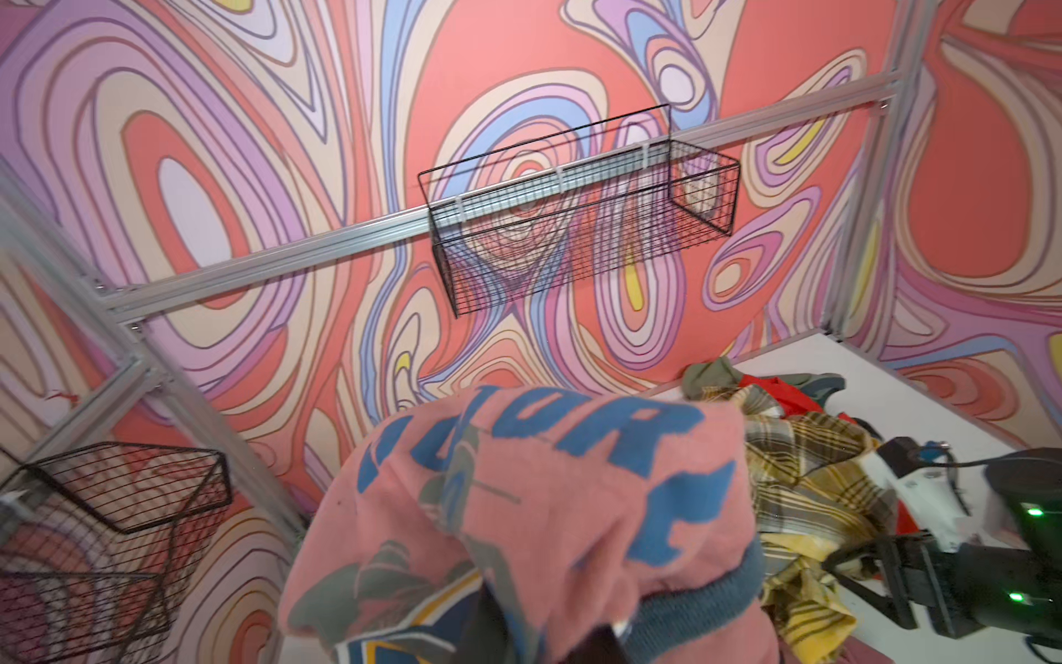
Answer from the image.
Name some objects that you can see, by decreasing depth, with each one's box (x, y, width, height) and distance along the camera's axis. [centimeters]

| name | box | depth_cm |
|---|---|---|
| olive green cloth | [682, 356, 164, 51] | 74.2 |
| red cloth | [738, 375, 85, 42] | 61.4 |
| black wire basket | [419, 105, 321, 211] | 58.5 |
| yellow plaid shirt | [699, 385, 197, 279] | 42.6 |

